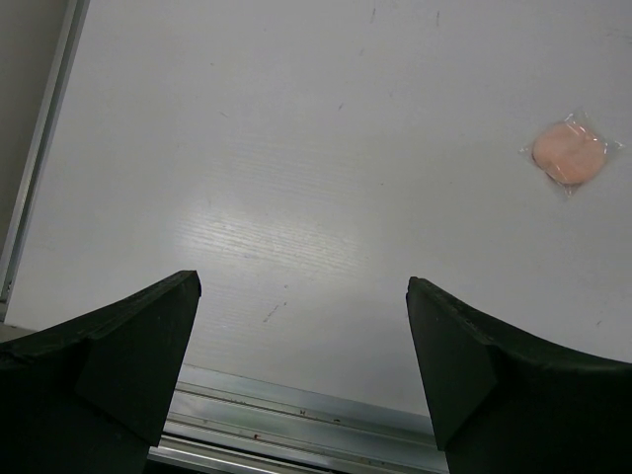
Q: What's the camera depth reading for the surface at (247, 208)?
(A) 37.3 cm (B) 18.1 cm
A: A
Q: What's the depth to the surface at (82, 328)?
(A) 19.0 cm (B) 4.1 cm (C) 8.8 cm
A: C
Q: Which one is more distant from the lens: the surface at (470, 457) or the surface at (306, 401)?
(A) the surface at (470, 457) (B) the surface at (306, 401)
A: B
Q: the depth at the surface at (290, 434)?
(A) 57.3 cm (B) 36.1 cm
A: B
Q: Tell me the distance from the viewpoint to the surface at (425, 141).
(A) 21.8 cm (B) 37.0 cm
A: B
